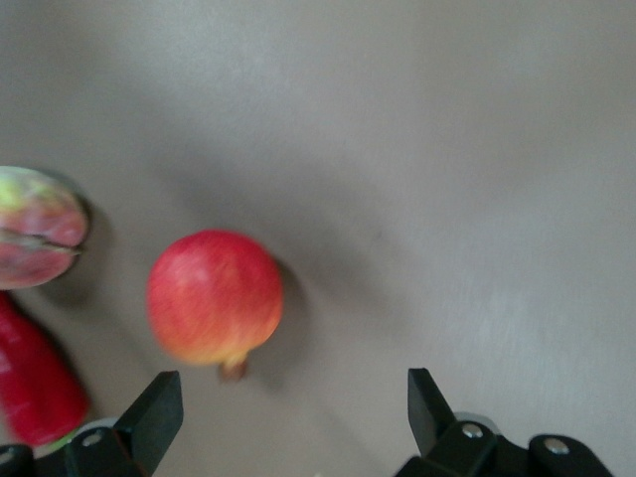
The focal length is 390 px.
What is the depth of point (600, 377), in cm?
22.6
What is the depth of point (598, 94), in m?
0.229
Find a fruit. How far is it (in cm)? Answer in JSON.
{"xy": [215, 295], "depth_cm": 19.7}
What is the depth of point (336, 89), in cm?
25.4
